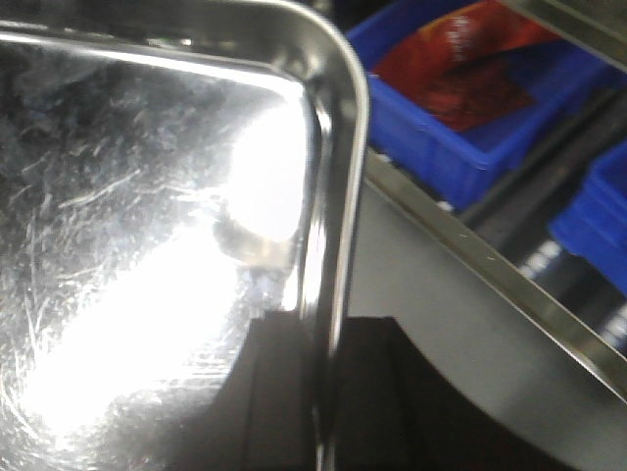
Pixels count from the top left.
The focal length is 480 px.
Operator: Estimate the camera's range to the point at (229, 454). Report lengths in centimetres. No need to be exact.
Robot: 7 centimetres
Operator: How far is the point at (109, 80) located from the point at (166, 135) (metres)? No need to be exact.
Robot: 0.03 metres
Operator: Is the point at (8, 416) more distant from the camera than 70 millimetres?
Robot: yep
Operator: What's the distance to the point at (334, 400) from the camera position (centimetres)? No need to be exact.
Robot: 9 centimetres
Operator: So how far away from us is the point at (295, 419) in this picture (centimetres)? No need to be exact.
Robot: 8 centimetres
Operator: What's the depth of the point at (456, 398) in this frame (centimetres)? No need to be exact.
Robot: 8 centimetres
